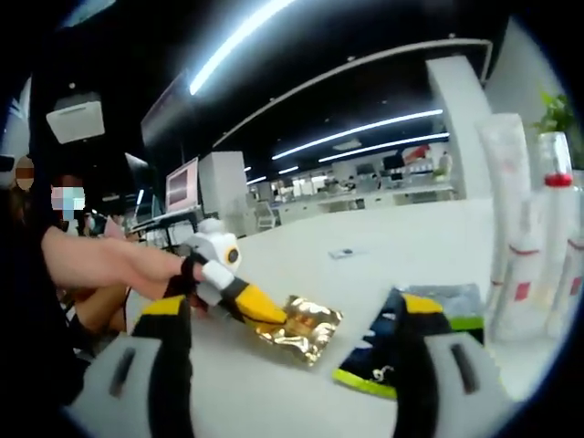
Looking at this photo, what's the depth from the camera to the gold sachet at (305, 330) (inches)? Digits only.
5.8

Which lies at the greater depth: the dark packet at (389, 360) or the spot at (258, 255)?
spot at (258, 255)

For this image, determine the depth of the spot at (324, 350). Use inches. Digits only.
5.7

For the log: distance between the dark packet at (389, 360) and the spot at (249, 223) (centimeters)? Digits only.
409.2

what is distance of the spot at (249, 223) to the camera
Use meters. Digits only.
4.077

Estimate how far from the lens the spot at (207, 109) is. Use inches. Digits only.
110.8

